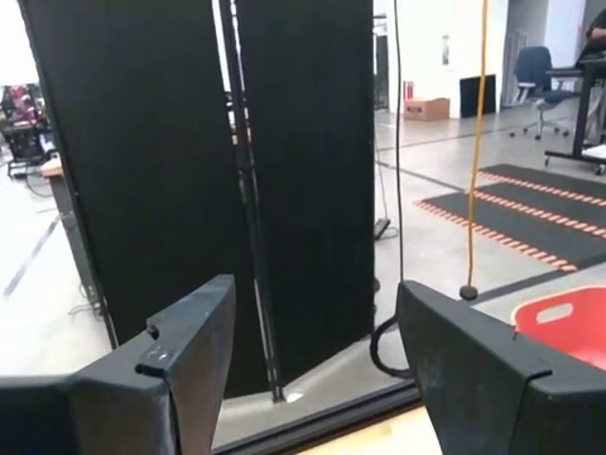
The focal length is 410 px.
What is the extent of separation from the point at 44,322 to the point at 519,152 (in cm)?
473.7

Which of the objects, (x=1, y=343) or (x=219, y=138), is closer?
(x=219, y=138)

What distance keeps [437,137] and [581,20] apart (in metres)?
1.973

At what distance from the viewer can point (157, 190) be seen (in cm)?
122.2

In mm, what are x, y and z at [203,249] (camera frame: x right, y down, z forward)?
(-325, 72, 1326)

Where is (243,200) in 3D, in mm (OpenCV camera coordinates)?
(-191, -86, 1292)

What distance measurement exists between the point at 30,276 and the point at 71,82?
7.546 feet

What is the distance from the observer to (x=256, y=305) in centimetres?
144.5

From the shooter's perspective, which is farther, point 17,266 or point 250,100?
point 17,266

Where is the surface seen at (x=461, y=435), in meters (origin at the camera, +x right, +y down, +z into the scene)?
(0.030, 0.039, 0.078)

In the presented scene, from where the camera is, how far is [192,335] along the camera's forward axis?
0.235ft

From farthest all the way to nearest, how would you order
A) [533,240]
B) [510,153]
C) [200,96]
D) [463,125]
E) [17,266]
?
[463,125] → [510,153] → [17,266] → [533,240] → [200,96]

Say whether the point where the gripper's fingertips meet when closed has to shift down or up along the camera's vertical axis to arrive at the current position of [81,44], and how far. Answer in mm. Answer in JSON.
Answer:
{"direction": "up", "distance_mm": 496}

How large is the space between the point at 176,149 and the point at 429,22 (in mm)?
5875

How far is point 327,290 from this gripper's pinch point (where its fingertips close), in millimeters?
1532

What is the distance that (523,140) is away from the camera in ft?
16.678

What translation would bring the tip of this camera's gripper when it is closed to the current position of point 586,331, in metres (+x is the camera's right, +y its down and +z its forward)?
(0.298, 0.092, 0.336)

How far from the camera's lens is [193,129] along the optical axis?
1.180 metres

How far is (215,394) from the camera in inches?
3.43

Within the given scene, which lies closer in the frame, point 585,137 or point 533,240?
point 533,240

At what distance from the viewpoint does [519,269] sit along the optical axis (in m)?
2.323

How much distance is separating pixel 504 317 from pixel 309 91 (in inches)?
55.60

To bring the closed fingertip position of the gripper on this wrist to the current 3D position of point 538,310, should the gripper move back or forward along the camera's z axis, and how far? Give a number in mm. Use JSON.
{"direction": "forward", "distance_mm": 317}

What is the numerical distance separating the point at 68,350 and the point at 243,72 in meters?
1.640

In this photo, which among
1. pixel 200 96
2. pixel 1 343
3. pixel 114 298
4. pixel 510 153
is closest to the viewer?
pixel 200 96

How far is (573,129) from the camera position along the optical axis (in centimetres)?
470.6

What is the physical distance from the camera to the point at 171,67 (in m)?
1.108
